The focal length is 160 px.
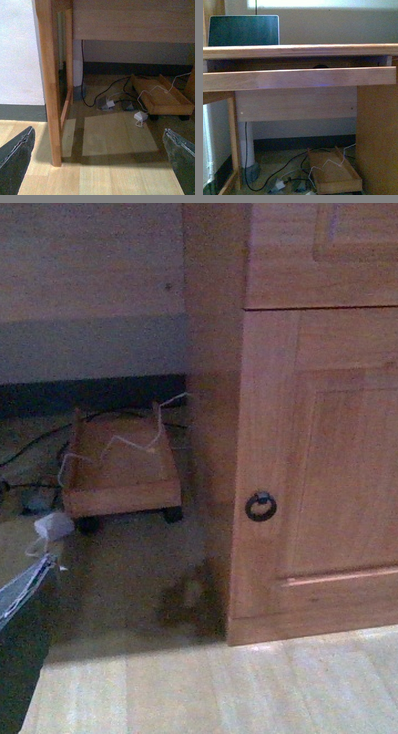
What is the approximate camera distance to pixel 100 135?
81.6 centimetres

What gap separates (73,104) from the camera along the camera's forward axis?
101.7 centimetres

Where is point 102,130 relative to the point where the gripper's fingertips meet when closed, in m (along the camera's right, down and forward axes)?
(0.023, 0.150, 0.746)

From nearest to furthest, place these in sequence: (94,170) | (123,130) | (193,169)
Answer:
(193,169)
(94,170)
(123,130)

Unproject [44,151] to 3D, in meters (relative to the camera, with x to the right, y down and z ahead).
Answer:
(-0.234, 0.241, 0.699)

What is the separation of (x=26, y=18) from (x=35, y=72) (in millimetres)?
250

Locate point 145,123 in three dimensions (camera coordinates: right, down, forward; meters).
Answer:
(0.263, 0.143, 0.919)

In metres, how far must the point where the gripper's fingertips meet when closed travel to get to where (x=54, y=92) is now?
0.395

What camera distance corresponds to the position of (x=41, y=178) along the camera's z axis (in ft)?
1.944

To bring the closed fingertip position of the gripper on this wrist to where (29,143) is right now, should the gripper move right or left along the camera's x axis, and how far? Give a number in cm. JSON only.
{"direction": "left", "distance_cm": 3.9}

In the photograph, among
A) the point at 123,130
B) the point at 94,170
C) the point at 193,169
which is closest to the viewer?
the point at 193,169

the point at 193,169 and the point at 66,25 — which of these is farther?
the point at 66,25

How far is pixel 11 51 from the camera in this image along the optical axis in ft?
2.268

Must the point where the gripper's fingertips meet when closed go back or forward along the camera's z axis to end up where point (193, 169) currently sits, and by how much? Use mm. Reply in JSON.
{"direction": "back", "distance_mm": 21}

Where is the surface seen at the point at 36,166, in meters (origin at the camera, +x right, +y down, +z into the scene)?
(-0.248, 0.281, 0.636)

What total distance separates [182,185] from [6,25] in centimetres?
75.1

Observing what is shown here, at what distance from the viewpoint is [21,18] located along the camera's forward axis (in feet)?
2.013

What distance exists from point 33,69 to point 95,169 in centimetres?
53.9

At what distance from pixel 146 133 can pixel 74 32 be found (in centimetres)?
61.9

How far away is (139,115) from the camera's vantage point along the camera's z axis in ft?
3.082

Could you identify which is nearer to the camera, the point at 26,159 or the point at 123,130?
the point at 26,159

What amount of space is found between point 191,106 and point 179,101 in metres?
0.093

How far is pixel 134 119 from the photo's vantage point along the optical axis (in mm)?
940

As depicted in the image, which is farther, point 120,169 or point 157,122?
point 157,122

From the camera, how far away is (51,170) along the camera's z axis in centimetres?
62.5

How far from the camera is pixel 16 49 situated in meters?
0.690

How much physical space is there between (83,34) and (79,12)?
0.312 ft
